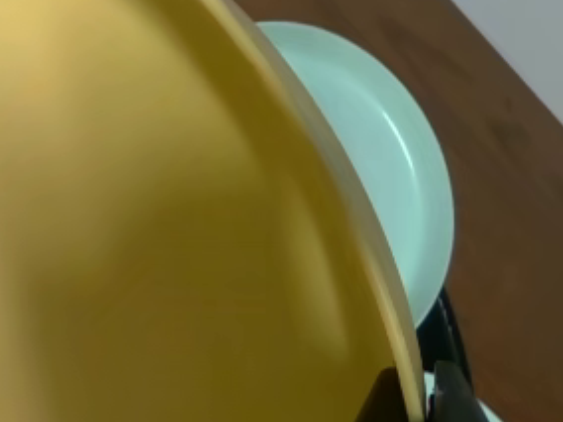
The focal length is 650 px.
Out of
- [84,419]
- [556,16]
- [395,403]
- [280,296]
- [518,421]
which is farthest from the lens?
[556,16]

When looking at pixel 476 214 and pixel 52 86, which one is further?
pixel 476 214

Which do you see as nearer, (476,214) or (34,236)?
(34,236)

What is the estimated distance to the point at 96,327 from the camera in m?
0.131

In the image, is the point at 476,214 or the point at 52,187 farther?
the point at 476,214

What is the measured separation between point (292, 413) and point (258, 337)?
0.014 metres

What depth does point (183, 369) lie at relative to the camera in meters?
0.122

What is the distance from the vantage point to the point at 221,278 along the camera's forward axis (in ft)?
0.371

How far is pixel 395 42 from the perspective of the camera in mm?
485

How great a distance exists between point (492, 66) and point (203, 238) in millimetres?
512

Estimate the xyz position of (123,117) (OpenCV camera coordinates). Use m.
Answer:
(-0.026, -0.016, 0.116)

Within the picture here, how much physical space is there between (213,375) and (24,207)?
0.049m

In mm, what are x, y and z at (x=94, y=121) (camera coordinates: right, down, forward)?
(-32, -16, 119)

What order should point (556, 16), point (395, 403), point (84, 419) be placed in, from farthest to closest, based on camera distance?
point (556, 16)
point (84, 419)
point (395, 403)

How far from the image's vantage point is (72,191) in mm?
126

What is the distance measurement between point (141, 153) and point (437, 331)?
0.306m

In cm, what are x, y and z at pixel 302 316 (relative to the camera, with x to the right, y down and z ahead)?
(0.4, 1.7, 10.6)

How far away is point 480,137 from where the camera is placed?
1.671ft

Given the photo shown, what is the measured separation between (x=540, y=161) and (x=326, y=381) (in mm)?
505

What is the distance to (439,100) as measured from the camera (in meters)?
0.493

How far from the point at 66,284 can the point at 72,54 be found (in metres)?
0.043

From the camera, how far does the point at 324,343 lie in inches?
4.13

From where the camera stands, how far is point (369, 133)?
38.9 centimetres
